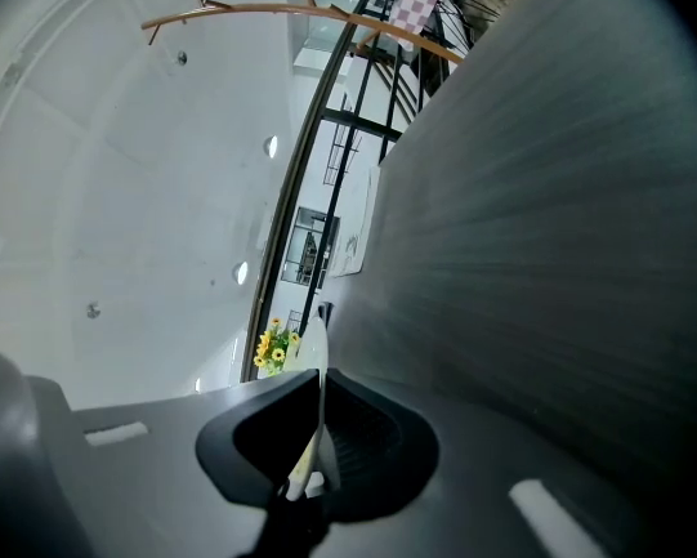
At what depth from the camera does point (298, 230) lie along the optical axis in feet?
20.548

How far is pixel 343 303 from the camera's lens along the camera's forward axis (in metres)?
0.346

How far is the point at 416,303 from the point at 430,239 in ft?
0.156

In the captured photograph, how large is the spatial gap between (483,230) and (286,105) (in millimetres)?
5346

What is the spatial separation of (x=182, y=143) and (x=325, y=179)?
164.86 inches

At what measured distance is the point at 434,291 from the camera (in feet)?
0.395

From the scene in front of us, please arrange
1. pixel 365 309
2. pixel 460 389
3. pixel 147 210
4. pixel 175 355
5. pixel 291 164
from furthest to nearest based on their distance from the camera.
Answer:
pixel 175 355 > pixel 147 210 > pixel 291 164 > pixel 365 309 > pixel 460 389

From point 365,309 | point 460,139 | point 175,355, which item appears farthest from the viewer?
point 175,355

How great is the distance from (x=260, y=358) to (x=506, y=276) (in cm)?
60.2

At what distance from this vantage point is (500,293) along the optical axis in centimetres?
7.5

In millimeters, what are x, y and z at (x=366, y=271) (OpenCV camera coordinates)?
(25, -11, 266)

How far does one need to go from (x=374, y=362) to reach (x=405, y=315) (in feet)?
0.193

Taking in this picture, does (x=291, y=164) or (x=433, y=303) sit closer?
(x=433, y=303)

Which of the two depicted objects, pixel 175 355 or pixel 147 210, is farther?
pixel 175 355

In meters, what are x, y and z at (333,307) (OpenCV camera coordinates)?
(-0.034, 0.064, 0.432)

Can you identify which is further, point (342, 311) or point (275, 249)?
point (275, 249)

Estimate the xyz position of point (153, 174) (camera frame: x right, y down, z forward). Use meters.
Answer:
(-2.716, -1.504, 1.757)

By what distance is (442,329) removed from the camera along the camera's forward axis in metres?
0.105

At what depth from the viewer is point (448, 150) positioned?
12.7 centimetres

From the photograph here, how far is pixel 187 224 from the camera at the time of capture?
9.044 feet

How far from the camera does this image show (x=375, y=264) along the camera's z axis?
23.6 centimetres

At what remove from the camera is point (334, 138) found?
14.717 ft

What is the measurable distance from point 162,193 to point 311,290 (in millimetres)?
3196
